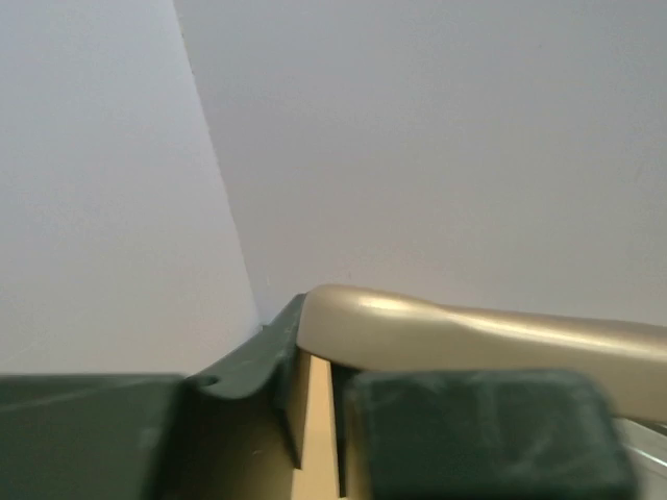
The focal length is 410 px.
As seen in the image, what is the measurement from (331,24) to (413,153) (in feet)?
0.70

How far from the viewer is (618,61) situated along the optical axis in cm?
49.8

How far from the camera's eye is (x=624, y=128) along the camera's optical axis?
534mm

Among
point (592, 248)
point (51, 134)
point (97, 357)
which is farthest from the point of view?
point (592, 248)

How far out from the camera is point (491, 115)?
1.851 feet

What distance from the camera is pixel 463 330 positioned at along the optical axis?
79 mm

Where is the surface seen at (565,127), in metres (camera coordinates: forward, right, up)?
(0.550, 0.312, 0.175)

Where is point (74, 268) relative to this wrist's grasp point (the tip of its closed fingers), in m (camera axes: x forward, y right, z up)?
(0.298, -0.284, 0.003)

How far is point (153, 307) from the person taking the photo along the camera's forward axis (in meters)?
0.57

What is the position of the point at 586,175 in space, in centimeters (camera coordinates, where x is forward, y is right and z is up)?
(57.6, 35.6, 11.5)

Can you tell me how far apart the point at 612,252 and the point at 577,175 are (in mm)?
143

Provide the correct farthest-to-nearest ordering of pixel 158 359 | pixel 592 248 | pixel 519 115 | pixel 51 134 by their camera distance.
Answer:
1. pixel 592 248
2. pixel 519 115
3. pixel 51 134
4. pixel 158 359

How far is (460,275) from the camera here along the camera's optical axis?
2.323 feet

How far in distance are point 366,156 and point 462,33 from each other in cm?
21.0

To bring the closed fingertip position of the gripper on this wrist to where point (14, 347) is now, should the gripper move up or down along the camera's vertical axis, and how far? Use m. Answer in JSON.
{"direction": "down", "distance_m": 0.072}

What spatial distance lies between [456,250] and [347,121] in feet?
0.91

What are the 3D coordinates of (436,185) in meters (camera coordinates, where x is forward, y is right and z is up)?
(0.636, 0.156, 0.109)

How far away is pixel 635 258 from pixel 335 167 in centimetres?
48.6

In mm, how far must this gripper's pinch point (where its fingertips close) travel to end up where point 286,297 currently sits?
696

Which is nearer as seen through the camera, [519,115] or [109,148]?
[109,148]

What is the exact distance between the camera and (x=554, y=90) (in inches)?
20.84

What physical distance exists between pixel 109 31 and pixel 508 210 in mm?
589

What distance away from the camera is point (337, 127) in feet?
2.05

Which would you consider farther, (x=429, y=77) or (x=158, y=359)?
(x=429, y=77)

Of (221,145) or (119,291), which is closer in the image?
(119,291)

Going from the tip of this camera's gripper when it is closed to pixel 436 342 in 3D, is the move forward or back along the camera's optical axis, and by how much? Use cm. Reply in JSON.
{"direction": "back", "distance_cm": 6.9}

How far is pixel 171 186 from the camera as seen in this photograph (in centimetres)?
59.6
